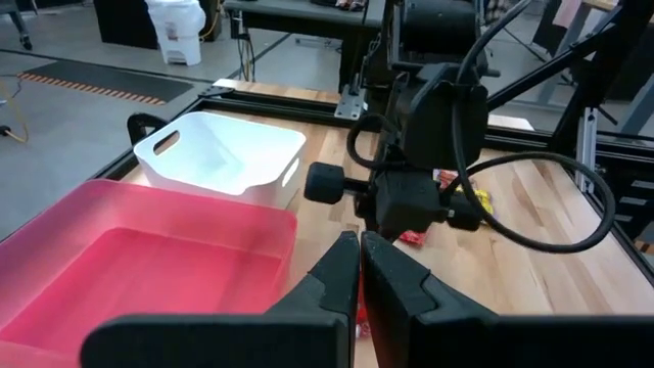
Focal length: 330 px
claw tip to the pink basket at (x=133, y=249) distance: 37.1 centimeters
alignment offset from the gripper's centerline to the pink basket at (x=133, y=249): 24.2 centimeters left and 14.6 centimeters down
